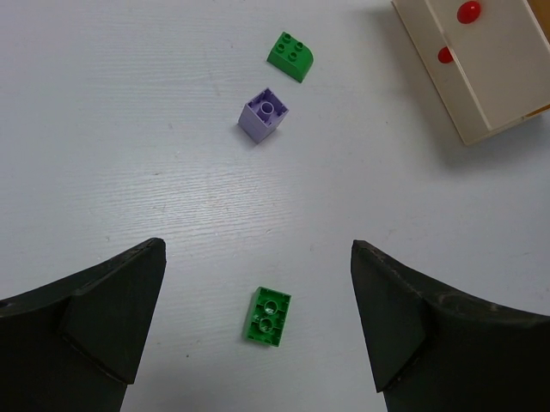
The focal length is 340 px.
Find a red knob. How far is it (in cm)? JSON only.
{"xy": [467, 19], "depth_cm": 32.2}
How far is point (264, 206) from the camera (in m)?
0.348
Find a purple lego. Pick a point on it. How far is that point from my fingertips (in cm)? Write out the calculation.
Where the fingertips would meet: pixel (256, 247), depth ~ 14.9 cm
Purple lego: pixel (264, 112), depth ~ 32.2 cm
Forward = object depth - fingertip depth = 32.2 - 14.9 = 17.3 cm
Right of the fingertips ~ 0.1 cm
Down from the fingertips ~ -11.0 cm
Straight-line distance = sqrt(forward**2 + right**2 + down**2) = sqrt(17.3**2 + 0.1**2 + (-11.0)**2) = 20.5 cm
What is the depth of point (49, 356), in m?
0.073
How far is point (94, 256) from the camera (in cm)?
29.5
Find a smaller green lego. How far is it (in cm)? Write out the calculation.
Position in the image: (289, 56)
Edges: (275, 45), (309, 68)
Apparent size = sqrt((309 - 275)**2 + (68 - 45)**2) = 41 px
Real size ~ 4.6 cm
Depth = focal length * real size / apparent size = 340 * 4.6 / 41 = 38.1 cm
